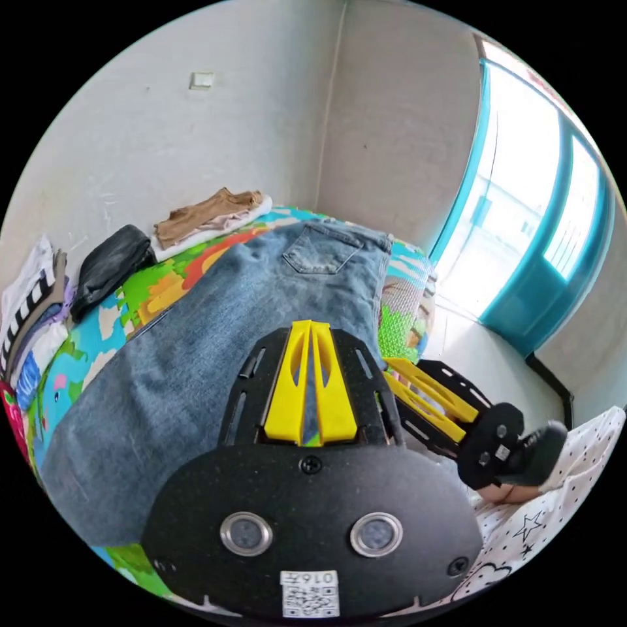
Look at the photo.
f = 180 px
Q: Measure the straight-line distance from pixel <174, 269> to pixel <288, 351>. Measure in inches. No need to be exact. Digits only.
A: 22
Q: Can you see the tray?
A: No.
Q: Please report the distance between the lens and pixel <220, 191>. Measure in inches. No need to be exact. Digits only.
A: 27
